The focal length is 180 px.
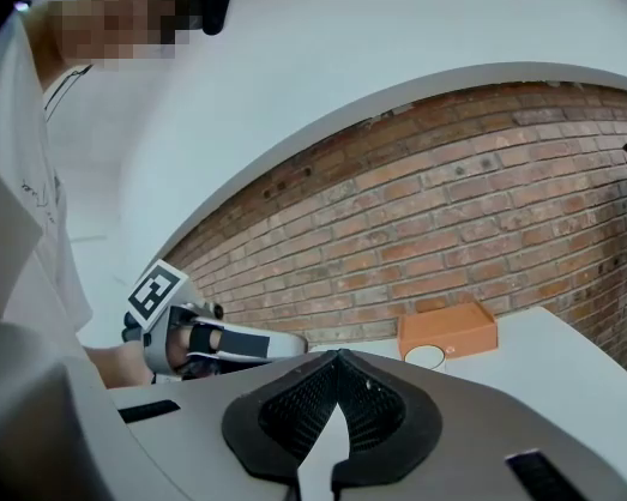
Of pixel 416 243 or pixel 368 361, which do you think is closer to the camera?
pixel 368 361

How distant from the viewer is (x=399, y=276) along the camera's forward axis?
49.8 cm

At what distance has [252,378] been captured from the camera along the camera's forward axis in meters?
0.067

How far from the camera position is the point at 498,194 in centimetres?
34.2

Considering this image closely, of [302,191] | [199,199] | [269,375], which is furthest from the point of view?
[199,199]

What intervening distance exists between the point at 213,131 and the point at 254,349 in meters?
0.813

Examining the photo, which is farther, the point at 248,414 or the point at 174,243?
the point at 174,243

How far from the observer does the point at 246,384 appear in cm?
6.2

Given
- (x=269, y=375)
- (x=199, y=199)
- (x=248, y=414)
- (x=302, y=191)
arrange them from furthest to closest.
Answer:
(x=199, y=199) > (x=302, y=191) > (x=269, y=375) > (x=248, y=414)

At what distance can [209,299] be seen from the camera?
1.005 meters

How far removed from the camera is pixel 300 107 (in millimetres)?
450

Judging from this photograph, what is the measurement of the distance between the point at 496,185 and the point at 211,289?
4.345ft

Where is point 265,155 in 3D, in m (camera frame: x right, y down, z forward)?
(-0.154, -0.299, 0.539)

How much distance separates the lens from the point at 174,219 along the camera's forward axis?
33.23 inches

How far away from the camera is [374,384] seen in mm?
63

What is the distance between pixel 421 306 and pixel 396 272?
0.428ft

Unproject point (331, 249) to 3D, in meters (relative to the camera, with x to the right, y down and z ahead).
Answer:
(0.059, -0.002, 0.598)

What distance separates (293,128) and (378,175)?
280 millimetres

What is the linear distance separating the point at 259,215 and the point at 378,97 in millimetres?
582

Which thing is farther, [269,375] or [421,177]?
[421,177]

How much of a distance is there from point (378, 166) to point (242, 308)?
842 millimetres

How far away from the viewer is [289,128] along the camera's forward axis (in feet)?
1.551

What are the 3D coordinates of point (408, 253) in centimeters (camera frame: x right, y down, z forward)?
(27.3, 0.6, 48.2)
